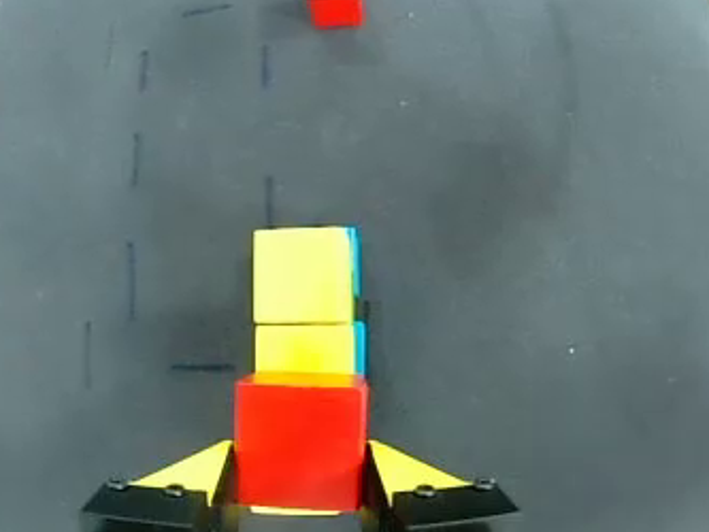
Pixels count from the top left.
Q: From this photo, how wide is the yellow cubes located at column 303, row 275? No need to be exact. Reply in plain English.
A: Approximately 3 centimetres.
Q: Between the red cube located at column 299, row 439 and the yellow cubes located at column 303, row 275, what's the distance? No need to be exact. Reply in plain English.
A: Approximately 5 centimetres.
